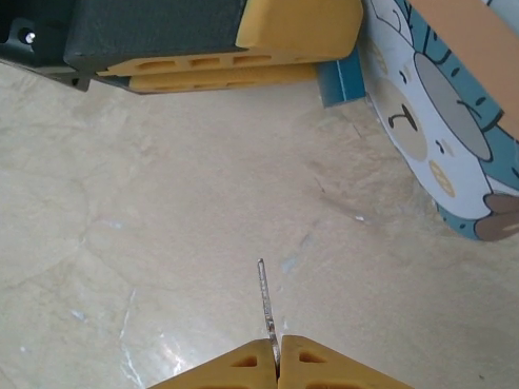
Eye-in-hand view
range to the key from gripper tips = 7.3 cm
the padlock distance (gripper tips) = 7.5 cm
